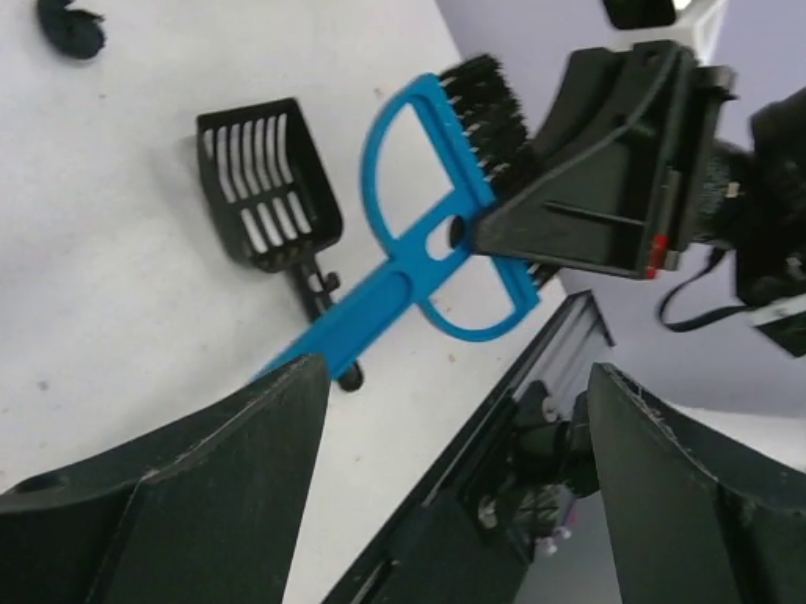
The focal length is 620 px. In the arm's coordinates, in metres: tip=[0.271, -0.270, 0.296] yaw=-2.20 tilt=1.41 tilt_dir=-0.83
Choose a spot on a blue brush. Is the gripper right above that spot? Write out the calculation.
Blue brush: at (406, 280)
Where the gripper would land: (36, 475)
Gap right in the image ~ 0.028 m
Gap up in the image ~ 0.051 m
Image right, in the arm's axes = (cos(yaw), sin(yaw)) = (cos(-2.20), sin(-2.20)) = (-0.589, -0.808)
Image up, in the arm's axes = (-sin(yaw), cos(yaw)) = (0.808, -0.589)
Move = gap right * image right + gap up * image up = 0.028 * (-0.589, -0.808) + 0.051 * (0.808, -0.589) = (0.025, -0.053) m
New position = tip + move = (0.271, -0.270) + (0.025, -0.053) = (0.296, -0.323) m
Length of the move = sqrt(0.025**2 + (-0.053)**2) = 0.059 m
Lined up (within 0.02 m)? 0.059 >= 0.02, so no
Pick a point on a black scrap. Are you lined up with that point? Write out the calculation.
Black scrap: at (76, 35)
Where the gripper would land: (36, 475)
Gap right in the image ~ -0.056 m, after correcting for the viewing angle (in raw pixels, the point is right of the landing spot)
Gap up in the image ~ 0.241 m
Image right, in the arm's axes = (cos(yaw), sin(yaw)) = (cos(-2.20), sin(-2.20)) = (-0.589, -0.808)
Image up, in the arm's axes = (-sin(yaw), cos(yaw)) = (0.808, -0.589)
Move = gap right * image right + gap up * image up = -0.056 * (-0.589, -0.808) + 0.241 * (0.808, -0.589) = (0.228, -0.097) m
New position = tip + move = (0.271, -0.270) + (0.228, -0.097) = (0.499, -0.367) m
Length of the move = sqrt(0.228**2 + (-0.097)**2) = 0.248 m
Lined up (within 0.02 m)? 0.248 >= 0.02, so no
